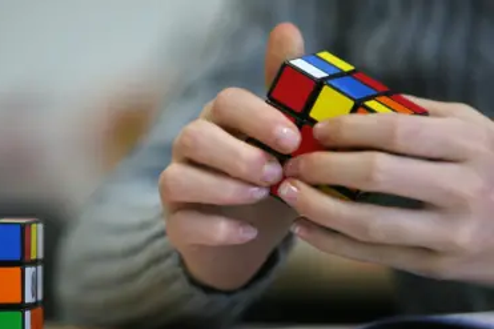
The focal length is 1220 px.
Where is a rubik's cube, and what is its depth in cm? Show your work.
Location: (326, 101)
Opposite edges: (248, 140), (425, 109)
Span in pixels = sqrt((425 - 248)^2 + (140 - 109)^2) = 180 px
True span: about 7.2 cm
Distance = focal length * true span / span in pixels = 1220 * 7.2 / 180 = 48.8 cm
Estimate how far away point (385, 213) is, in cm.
48.5
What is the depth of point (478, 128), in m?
0.488
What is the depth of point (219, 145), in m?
0.519
